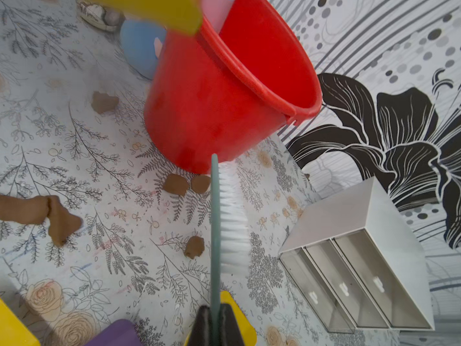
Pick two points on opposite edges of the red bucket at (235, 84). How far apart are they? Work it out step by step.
True span ≈ 24.6 cm
Edges: (145, 124), (298, 42)
Span in the image = √((298 − 145)² + (124 − 42)²) = 174 px
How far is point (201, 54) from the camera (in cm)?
20.3
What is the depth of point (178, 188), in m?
0.314
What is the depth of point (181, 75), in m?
0.231
